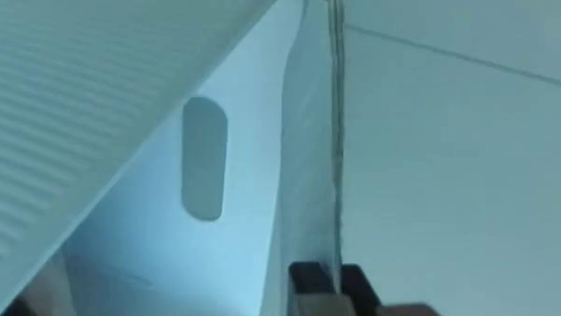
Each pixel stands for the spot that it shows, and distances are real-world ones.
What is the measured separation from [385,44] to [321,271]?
594 millimetres

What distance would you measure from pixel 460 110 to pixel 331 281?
583mm

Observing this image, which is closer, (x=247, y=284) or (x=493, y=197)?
(x=247, y=284)

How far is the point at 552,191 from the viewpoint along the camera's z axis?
2.264 ft

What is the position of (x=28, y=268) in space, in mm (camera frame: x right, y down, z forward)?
(-65, 29, 170)

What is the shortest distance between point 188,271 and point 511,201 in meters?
0.358

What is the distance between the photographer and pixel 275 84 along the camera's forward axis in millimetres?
366

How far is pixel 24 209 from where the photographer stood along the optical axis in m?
0.186

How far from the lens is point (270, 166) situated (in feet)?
1.317

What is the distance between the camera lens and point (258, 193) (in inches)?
16.43

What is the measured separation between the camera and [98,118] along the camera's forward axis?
221 millimetres

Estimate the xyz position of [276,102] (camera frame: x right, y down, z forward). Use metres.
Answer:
(-0.003, -0.029, 0.372)

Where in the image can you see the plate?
(312, 125)

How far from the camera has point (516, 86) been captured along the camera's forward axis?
27.86 inches

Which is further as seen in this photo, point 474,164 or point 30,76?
point 474,164

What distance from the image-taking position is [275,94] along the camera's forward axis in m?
0.370

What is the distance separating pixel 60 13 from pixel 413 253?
0.498m

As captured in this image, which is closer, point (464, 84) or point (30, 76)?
point (30, 76)
